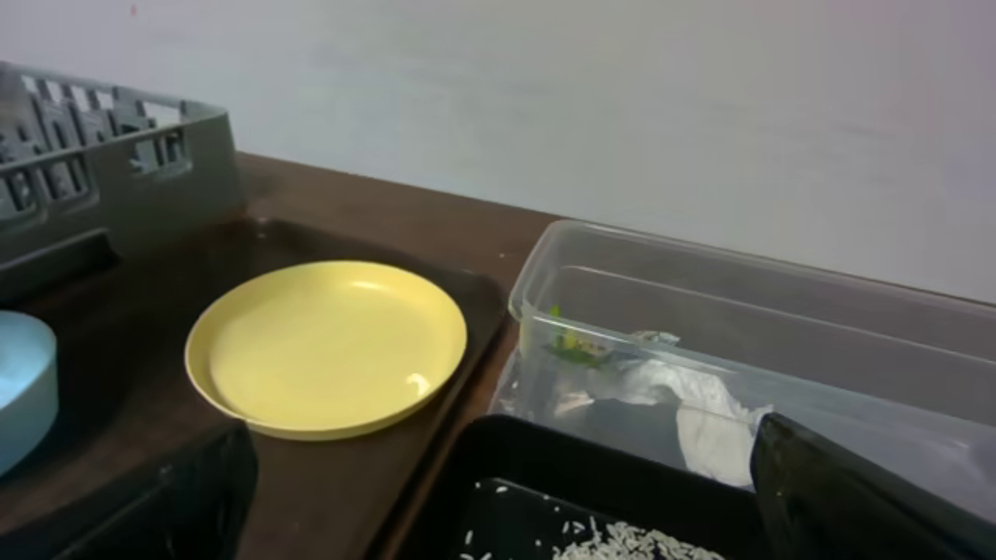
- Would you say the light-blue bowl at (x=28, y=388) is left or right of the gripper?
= left
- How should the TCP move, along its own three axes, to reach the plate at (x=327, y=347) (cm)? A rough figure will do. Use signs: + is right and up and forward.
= (-12, -13, 24)
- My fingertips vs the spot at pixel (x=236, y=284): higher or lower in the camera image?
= lower
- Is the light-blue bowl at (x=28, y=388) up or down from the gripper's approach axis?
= down
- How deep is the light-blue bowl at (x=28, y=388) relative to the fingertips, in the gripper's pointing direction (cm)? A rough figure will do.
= 13
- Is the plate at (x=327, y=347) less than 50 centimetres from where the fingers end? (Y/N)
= Y
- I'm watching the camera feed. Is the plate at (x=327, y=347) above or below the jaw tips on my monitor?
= above
